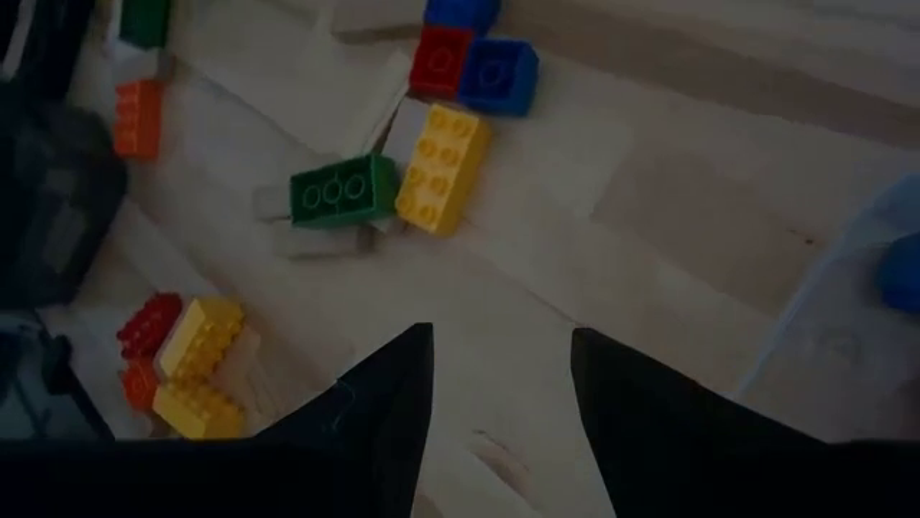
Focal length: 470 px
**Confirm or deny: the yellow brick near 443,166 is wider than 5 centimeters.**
no

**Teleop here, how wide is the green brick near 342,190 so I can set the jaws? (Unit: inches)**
1.4

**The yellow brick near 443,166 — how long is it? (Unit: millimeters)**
66

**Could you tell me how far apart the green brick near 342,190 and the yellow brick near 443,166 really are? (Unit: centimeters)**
5.9

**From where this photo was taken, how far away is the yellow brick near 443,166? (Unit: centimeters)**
24.8

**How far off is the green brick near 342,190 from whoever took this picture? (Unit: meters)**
0.261

